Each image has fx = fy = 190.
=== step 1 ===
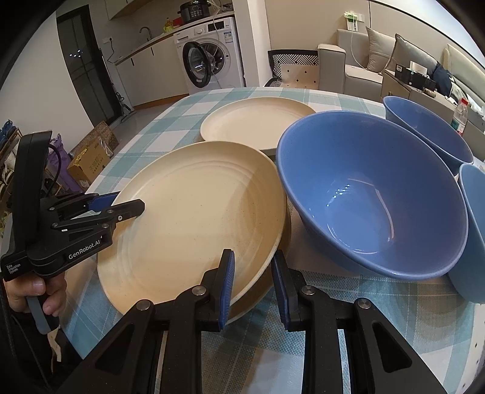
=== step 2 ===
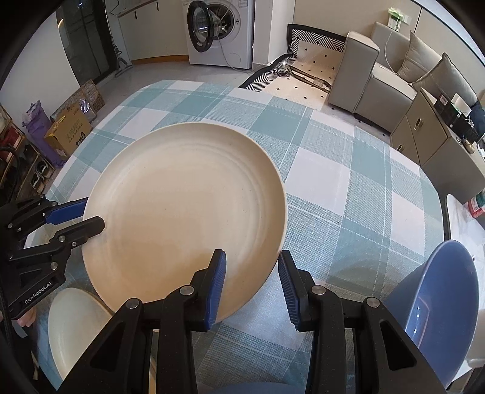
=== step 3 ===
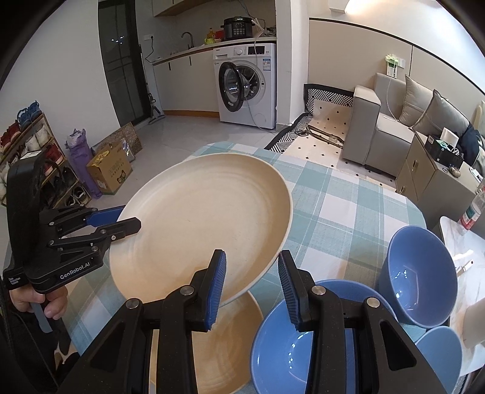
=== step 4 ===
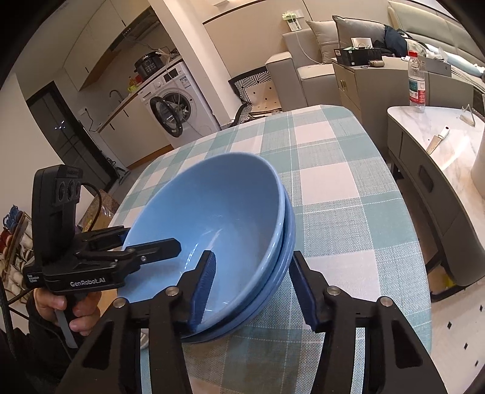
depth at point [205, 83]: 1297 mm
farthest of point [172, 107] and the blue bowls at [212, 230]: point [172, 107]
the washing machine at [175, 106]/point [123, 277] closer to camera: point [123, 277]
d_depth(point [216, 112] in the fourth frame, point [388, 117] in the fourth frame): 1095 mm
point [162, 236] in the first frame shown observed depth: 170 mm
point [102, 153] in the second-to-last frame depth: 1034 mm
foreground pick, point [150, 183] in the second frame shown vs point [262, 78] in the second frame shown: point [150, 183] in the second frame shown
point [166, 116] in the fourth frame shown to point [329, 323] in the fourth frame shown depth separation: 1450 mm
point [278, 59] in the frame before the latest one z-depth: 1118 mm
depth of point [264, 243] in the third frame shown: 148 mm
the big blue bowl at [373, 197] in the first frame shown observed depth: 168 mm
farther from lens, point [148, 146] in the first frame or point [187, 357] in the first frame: point [148, 146] in the first frame
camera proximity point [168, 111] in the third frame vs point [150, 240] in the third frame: point [150, 240] in the third frame
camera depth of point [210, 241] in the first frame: 161 mm
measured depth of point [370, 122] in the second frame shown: 931 mm
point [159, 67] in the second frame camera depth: 1336 mm
